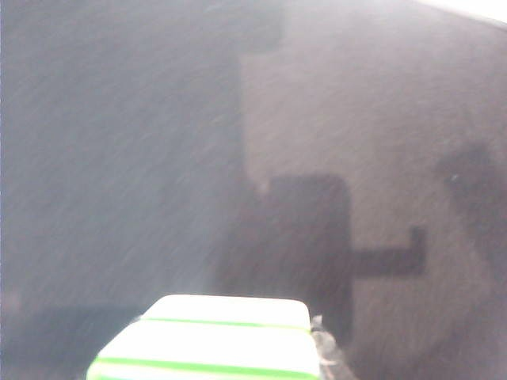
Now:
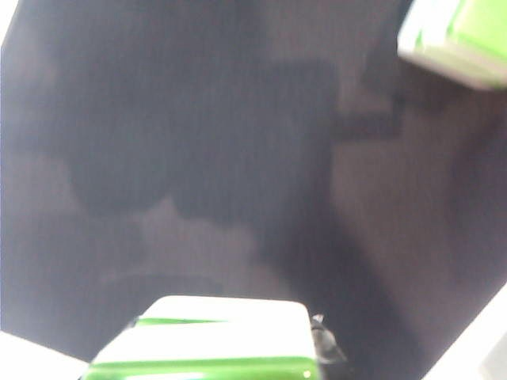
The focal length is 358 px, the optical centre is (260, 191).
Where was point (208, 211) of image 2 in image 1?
out of view
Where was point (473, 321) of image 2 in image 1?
out of view
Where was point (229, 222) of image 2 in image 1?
out of view
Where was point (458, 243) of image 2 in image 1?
out of view
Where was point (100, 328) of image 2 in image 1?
out of view
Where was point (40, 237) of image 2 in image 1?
out of view
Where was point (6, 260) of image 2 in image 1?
out of view
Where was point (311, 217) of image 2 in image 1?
out of view
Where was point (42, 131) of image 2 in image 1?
out of view
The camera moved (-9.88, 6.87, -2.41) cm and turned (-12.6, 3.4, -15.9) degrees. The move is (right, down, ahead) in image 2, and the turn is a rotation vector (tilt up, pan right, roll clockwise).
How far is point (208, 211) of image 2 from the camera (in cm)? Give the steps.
Match in image 1: out of view, so can't triangulate
Estimated depth ≈ 18.1 cm
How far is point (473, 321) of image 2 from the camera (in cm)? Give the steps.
Match in image 1: out of view, so can't triangulate
Estimated depth ≈ 21.9 cm
